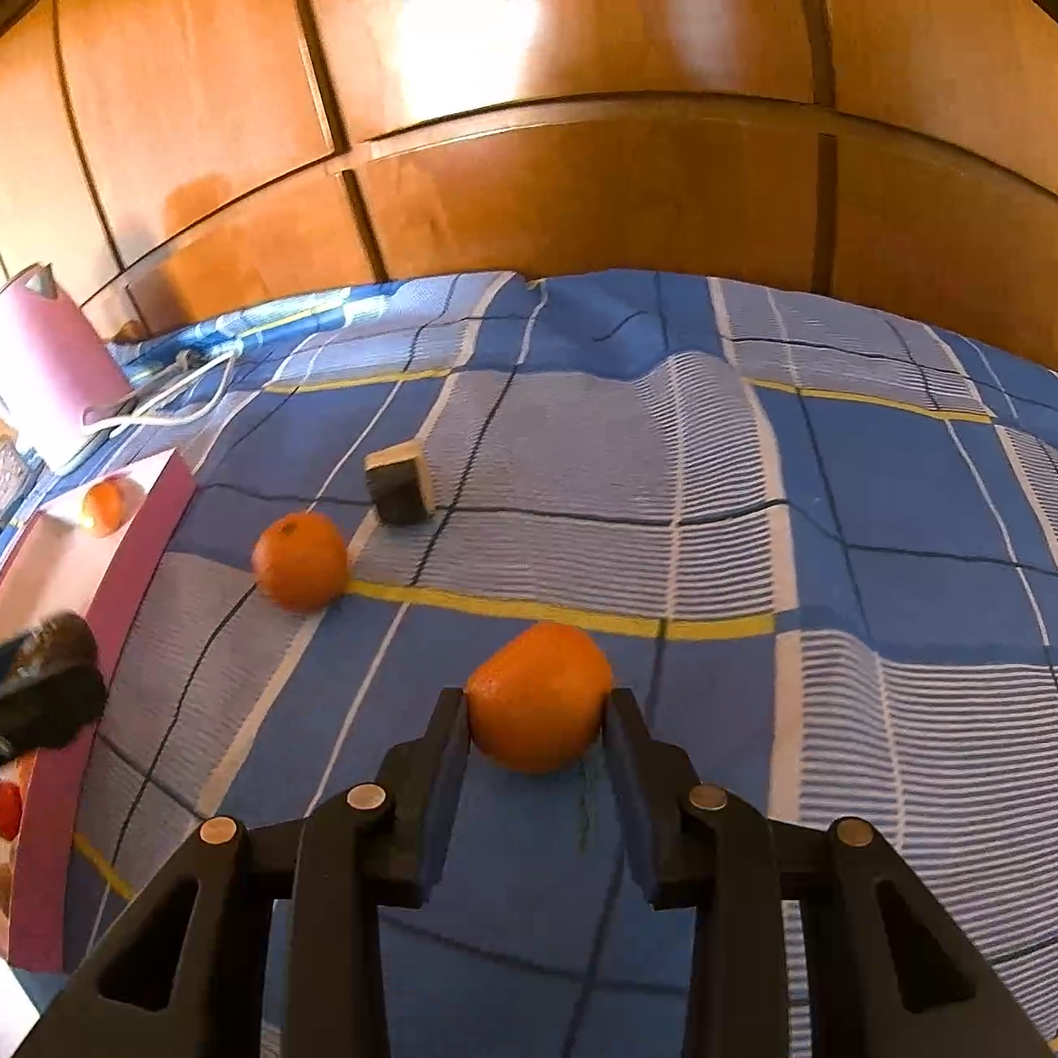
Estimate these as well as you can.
In order to be centred horizontally, the cloth @ (873, 563) would have to be shifted to the left.
If the cloth @ (873, 563) were picked up and set down at the orange @ (539, 692), it would have traveled across the image to the left.
